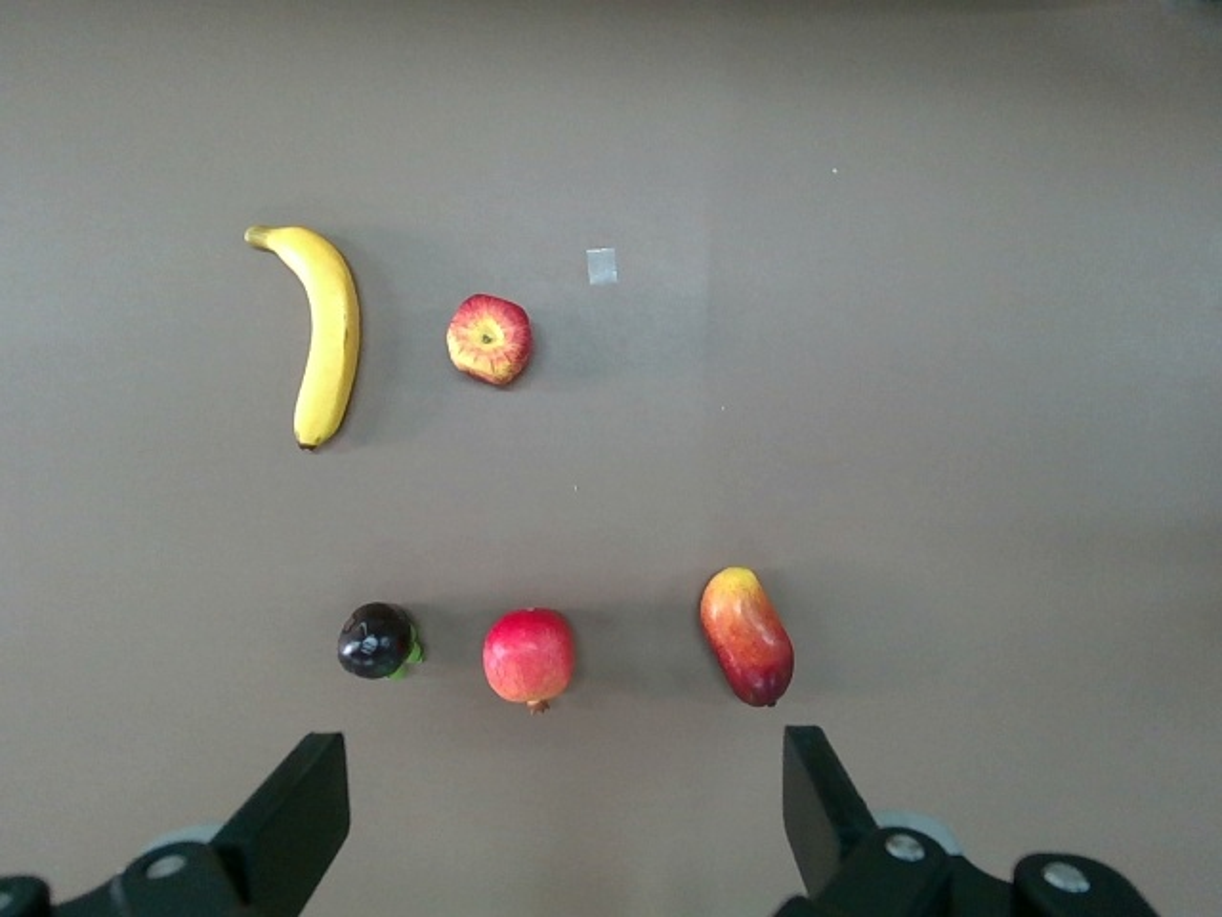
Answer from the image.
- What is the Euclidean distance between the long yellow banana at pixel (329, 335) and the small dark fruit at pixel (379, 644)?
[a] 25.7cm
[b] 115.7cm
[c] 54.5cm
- [a] 25.7cm
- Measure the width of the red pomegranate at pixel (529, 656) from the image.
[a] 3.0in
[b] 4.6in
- [a] 3.0in
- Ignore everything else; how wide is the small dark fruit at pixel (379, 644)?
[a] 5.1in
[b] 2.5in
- [b] 2.5in
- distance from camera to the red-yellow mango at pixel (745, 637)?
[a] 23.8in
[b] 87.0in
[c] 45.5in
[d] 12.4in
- [a] 23.8in
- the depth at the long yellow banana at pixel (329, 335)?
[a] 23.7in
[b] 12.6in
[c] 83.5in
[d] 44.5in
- [a] 23.7in
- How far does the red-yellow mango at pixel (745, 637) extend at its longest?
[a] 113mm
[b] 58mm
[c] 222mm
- [a] 113mm
